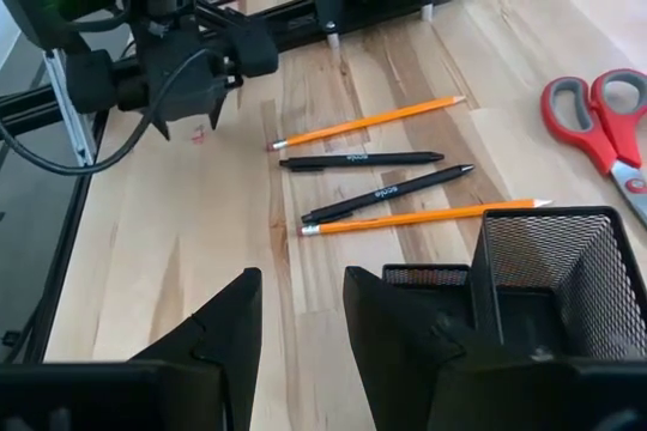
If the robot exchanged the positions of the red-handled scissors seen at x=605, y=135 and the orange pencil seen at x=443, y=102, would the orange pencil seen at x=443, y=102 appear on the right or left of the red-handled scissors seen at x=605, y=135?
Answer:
right
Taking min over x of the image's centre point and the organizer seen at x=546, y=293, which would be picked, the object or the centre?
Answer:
the centre
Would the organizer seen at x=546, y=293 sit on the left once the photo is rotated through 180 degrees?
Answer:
yes
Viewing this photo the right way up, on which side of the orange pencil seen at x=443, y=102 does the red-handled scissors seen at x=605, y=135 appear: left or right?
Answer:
right
